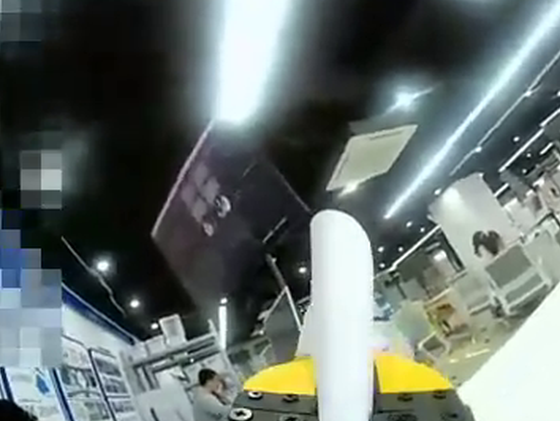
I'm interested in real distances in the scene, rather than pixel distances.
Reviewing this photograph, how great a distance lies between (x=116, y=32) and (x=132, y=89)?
45.0 cm

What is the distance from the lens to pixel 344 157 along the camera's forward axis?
3.178 m

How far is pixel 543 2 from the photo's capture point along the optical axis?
7.165 feet

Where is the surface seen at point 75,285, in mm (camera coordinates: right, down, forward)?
(-2356, 817, 3183)

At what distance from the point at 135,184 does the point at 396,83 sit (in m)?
2.538

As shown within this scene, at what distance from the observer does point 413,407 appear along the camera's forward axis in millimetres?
69

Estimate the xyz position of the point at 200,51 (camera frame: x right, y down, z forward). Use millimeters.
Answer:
(-568, -1031, 1989)

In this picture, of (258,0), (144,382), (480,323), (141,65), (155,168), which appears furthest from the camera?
(144,382)

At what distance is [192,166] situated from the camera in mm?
915

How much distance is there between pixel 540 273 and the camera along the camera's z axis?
2.071 metres

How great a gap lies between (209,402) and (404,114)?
11.730 feet

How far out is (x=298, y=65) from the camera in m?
2.375

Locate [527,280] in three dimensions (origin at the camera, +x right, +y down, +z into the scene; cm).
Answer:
(199.7, 60.0, 213.9)

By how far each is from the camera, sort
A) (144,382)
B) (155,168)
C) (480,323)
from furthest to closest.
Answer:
(144,382)
(480,323)
(155,168)

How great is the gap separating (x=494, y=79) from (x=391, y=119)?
58.68 inches

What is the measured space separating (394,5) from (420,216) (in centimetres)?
356.9

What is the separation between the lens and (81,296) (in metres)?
3.258

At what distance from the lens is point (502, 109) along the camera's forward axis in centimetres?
388.8

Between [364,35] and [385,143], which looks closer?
[364,35]

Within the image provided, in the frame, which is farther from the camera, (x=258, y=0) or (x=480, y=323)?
(x=480, y=323)

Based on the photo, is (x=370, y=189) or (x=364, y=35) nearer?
(x=364, y=35)

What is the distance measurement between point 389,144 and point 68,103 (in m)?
2.977

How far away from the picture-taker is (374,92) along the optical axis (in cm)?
286.5
